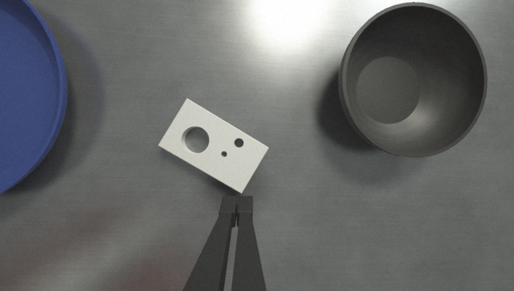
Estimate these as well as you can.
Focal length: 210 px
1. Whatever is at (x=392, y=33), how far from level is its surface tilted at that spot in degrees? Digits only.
40
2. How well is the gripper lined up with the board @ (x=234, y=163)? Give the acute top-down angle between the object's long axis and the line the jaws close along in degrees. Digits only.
31
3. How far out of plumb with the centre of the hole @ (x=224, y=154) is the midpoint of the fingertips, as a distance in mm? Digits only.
32
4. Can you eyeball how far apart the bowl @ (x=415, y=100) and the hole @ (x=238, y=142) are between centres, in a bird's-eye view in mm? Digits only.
138
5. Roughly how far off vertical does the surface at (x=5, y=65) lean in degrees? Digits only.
90
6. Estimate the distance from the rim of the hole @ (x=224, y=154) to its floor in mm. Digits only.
8
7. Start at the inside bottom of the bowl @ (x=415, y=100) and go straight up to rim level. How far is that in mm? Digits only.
29
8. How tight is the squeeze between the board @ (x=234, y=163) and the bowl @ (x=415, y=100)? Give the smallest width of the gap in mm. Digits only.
63
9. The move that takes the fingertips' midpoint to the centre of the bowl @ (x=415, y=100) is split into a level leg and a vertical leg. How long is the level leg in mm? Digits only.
155
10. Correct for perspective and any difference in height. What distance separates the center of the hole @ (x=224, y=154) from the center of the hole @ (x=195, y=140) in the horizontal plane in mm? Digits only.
25
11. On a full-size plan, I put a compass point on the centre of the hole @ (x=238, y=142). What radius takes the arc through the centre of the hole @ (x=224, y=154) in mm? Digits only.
15
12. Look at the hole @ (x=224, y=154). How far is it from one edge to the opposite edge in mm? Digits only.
5
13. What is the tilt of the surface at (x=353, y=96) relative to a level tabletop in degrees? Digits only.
27
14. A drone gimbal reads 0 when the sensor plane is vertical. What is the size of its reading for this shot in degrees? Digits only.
85
